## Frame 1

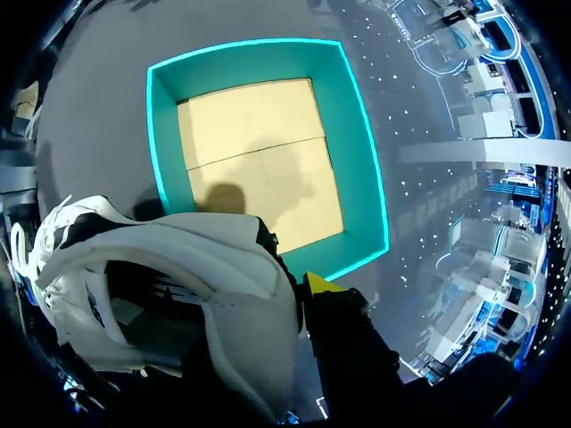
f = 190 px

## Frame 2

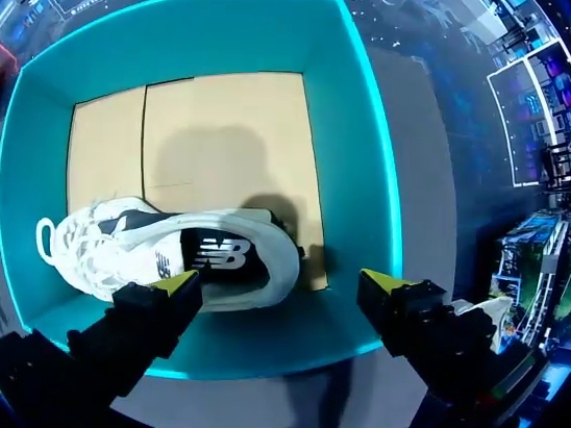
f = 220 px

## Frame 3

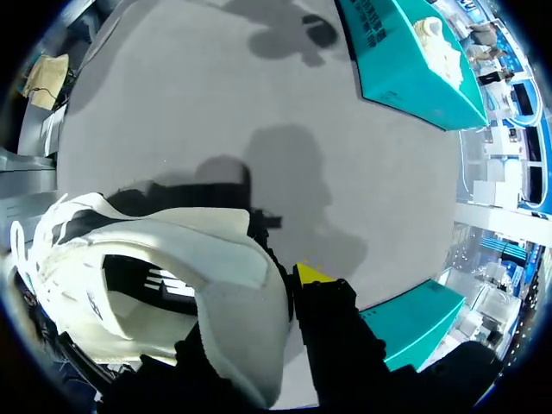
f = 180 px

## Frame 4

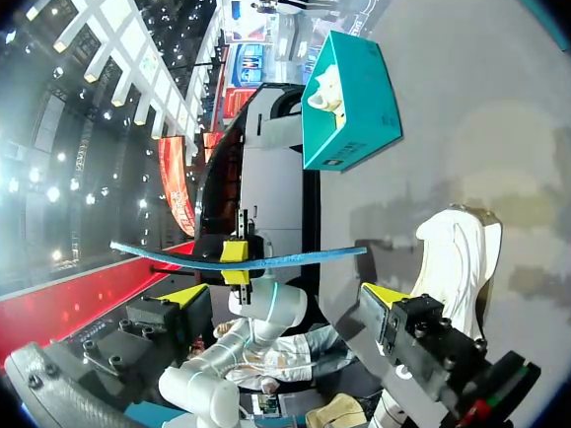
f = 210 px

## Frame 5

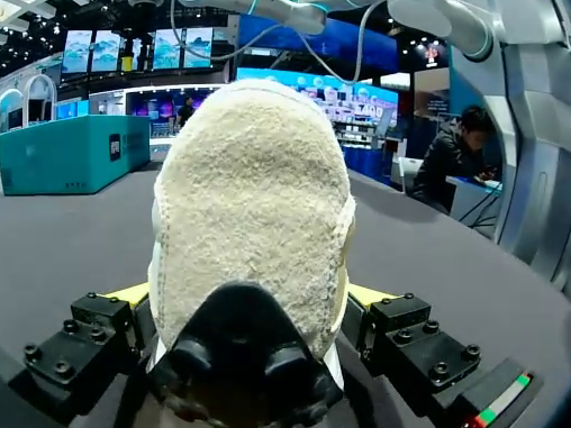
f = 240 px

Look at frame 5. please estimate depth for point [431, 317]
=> 13.8 cm.
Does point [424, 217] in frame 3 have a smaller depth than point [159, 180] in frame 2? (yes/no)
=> No.
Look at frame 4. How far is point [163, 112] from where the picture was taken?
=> 545.2 cm.
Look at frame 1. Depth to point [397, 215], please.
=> 46.6 cm.
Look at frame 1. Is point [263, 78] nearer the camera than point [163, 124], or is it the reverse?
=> Point [163, 124].
